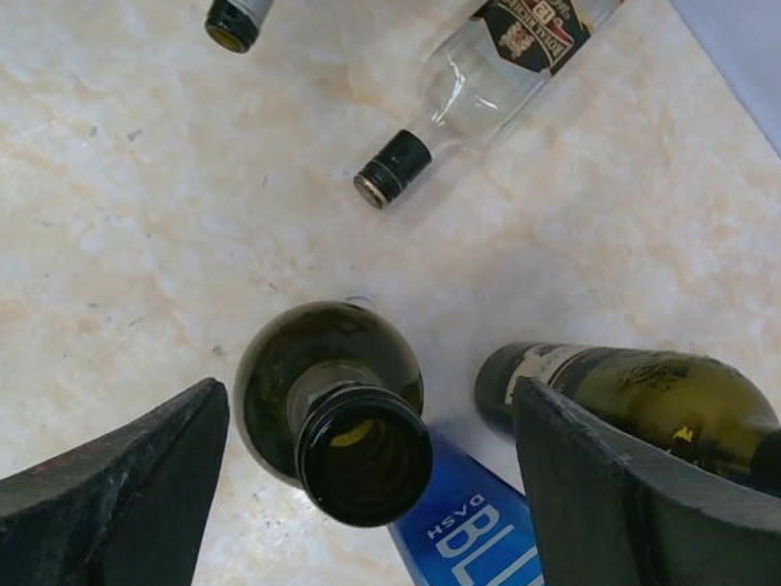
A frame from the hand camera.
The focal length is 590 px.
How far should the hand move laterally to line up with the bottle at pixel (336, 410)? Answer in centimeters. Number only. Use signs: + is right. Answer: -0.6
Operator question: is the black cap at pixel (395, 167) on the right of the gripper? Answer: Yes
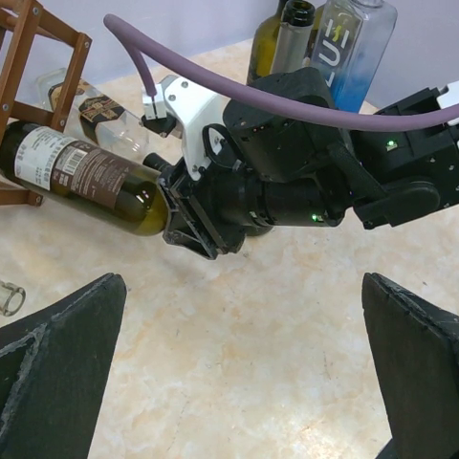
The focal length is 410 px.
How far should the hand move laterally to line up with the wine bottle at pixel (48, 162)? Answer in centimeters. Number only. Use signs: + is right. Answer: -20.4
Operator question: is the black cap on the right of the gripper? Answer: Yes
